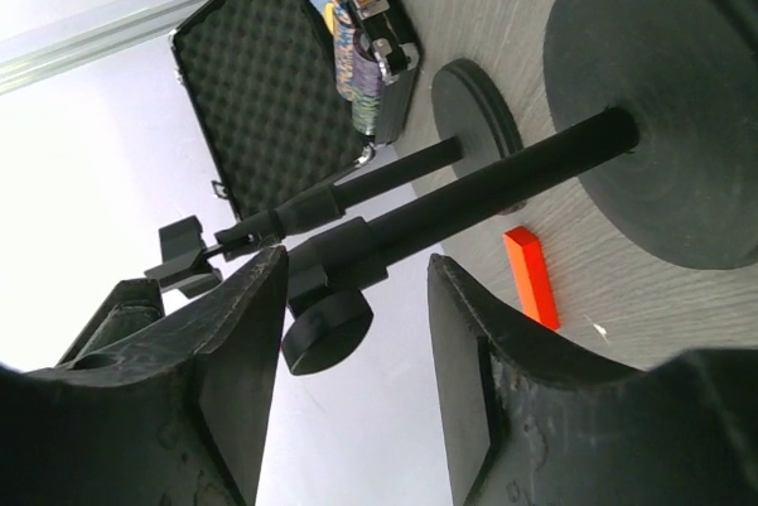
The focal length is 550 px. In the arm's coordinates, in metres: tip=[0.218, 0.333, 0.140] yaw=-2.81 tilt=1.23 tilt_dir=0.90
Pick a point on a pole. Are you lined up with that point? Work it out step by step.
Pole: pixel (484, 192)
Spot straight below the gripper: (694, 125)
Error right in the picture ≈ -0.007 m
Error up in the picture ≈ -0.017 m
Picture right, in the arm's axes = (cos(yaw), sin(yaw)) = (cos(-2.81), sin(-2.81)) = (-0.946, -0.326)
Picture up, in the arm's axes = (-sin(yaw), cos(yaw)) = (0.326, -0.946)
Move = error right · picture right + error up · picture up = -0.007 · (-0.946, -0.326) + (-0.017) · (0.326, -0.946) = (0.001, 0.018) m
Goal = tip + move = (0.218, 0.333) + (0.001, 0.018) = (0.219, 0.351) m
Distance to move = √(0.001² + 0.018²) = 0.018 m
Lined up (within 0.02 m)? 0.018 < 0.02, so yes
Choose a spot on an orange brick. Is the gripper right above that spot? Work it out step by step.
Orange brick: pixel (530, 278)
Spot straight below the gripper: (694, 125)
Error right in the picture ≈ 0.042 m, after correcting for the viewing angle (in raw pixels, the point is left of the landing spot)
Error up in the picture ≈ -0.215 m
Picture right, in the arm's axes = (cos(yaw), sin(yaw)) = (cos(-2.81), sin(-2.81)) = (-0.946, -0.326)
Picture up, in the arm's axes = (-sin(yaw), cos(yaw)) = (0.326, -0.946)
Move = error right · picture right + error up · picture up = 0.042 · (-0.946, -0.326) + (-0.215) · (0.326, -0.946) = (-0.110, 0.190) m
Goal = tip + move = (0.218, 0.333) + (-0.110, 0.190) = (0.108, 0.523) m
Distance to move = √((-0.110)² + 0.190²) = 0.220 m
Lined up (within 0.02 m)? 0.220 ≥ 0.02, so no
